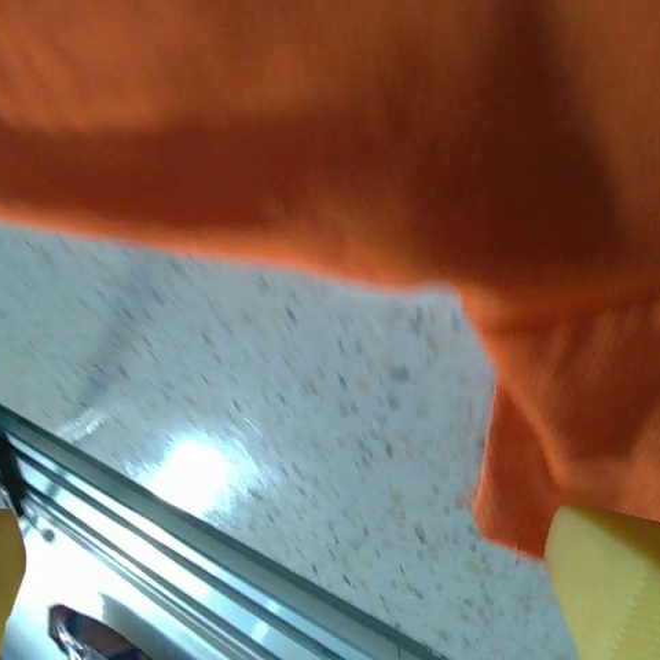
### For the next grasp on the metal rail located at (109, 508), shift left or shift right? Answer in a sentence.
In the photo, the metal rail located at (109, 508) is found to the left of the gripper.

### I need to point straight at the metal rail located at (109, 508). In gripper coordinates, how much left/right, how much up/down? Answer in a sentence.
The in-plane displacement from the gripper axis to the metal rail located at (109, 508) amounts to 9.0 cm left and 13.6 cm down.

